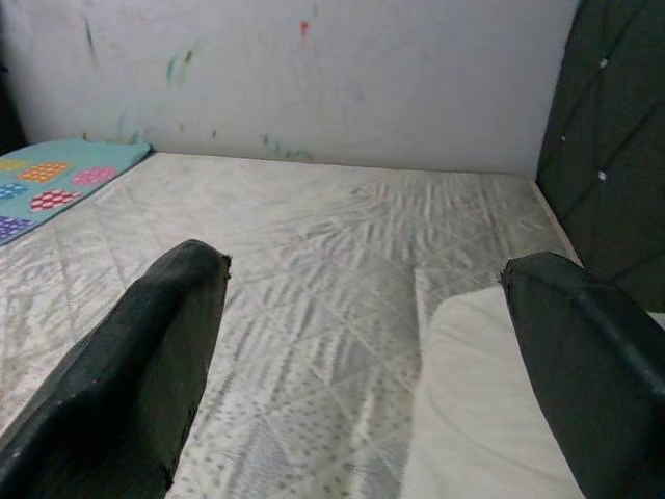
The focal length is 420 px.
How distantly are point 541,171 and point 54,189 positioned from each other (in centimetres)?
128.8

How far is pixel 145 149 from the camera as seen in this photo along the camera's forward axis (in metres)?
1.382

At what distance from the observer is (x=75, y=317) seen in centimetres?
70.2

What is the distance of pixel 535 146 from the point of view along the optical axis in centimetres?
112.9

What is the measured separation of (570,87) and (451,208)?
1.202 feet

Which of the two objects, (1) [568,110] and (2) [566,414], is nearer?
(2) [566,414]

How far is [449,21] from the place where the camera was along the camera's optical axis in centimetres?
104.7

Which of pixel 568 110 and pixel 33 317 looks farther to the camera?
pixel 568 110

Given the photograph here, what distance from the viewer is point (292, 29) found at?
116.3 cm

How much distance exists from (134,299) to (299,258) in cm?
77.8

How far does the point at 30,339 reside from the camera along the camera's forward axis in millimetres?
661

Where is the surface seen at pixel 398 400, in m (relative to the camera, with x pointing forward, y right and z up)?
(0.560, 0.087, -0.202)

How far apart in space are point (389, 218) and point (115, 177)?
79.9 centimetres

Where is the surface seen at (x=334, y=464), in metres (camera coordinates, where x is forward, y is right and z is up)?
(0.484, 0.002, -0.247)

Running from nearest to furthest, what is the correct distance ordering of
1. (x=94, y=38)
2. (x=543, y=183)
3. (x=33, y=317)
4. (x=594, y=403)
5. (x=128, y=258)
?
(x=594, y=403), (x=33, y=317), (x=128, y=258), (x=543, y=183), (x=94, y=38)

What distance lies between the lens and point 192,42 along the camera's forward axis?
4.102 feet

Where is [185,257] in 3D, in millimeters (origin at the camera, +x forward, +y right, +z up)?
(86, -30, -2)

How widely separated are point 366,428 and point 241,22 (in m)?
1.121

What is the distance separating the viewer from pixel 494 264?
816 millimetres

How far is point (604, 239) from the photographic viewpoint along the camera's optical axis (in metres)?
0.726

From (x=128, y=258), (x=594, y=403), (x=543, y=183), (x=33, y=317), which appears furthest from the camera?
(x=543, y=183)

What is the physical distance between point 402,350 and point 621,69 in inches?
23.93

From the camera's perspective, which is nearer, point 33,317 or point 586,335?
point 586,335
